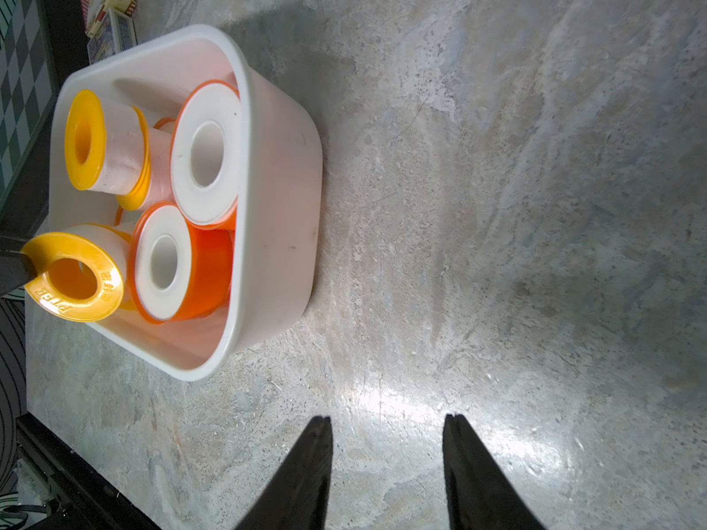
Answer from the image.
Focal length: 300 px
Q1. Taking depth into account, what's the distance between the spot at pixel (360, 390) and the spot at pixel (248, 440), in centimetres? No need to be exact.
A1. 12 cm

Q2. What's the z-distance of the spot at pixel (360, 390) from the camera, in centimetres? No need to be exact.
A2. 18 cm

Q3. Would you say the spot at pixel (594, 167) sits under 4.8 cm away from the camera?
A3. no

